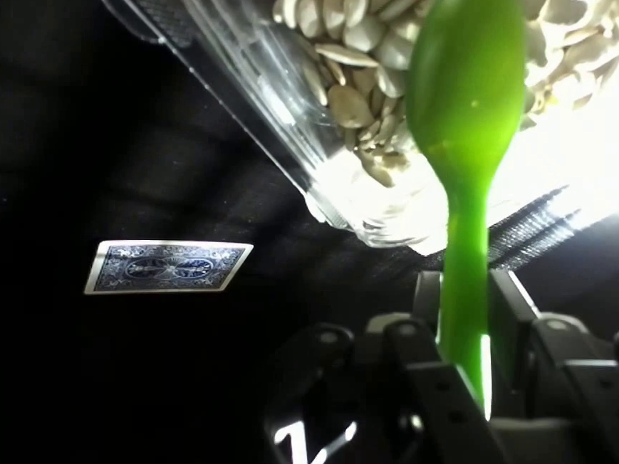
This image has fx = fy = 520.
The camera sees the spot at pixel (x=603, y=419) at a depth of eight centimetres.
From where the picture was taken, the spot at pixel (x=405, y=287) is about forty-seven centimetres away.
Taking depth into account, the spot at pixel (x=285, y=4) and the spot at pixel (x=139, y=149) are twelve centimetres apart.
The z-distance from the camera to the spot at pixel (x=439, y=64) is fifteen centimetres.
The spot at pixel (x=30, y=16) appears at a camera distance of eighteen centimetres.
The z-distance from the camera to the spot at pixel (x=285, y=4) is fifteen centimetres.
